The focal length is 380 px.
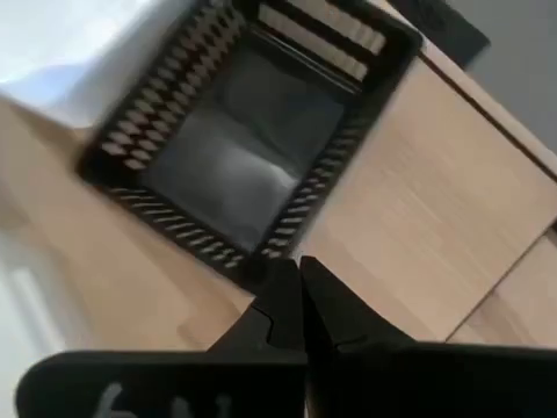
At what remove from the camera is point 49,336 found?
211mm

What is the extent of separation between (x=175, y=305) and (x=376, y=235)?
0.151 m

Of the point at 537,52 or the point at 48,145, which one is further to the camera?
the point at 537,52

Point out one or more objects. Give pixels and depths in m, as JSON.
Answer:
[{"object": "black basket", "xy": [251, 128], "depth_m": 0.269}]

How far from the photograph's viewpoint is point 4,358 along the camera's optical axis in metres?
0.251

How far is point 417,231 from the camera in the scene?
0.873ft

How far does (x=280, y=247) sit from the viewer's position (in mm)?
244

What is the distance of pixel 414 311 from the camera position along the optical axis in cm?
26.0

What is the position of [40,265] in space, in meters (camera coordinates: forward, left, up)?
(0.261, 0.174, -0.041)

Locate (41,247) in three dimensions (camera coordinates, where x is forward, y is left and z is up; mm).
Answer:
(263, 174, -29)

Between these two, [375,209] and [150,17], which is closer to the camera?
[150,17]

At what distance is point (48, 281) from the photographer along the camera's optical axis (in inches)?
10.25

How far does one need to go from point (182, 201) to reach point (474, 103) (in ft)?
0.721

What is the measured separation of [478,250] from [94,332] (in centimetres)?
27.7

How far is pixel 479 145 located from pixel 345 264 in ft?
0.421

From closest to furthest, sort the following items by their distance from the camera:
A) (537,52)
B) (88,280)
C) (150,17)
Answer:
(150,17) < (88,280) < (537,52)

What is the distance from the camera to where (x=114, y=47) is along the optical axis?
18.7 cm

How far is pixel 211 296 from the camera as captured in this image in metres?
0.266
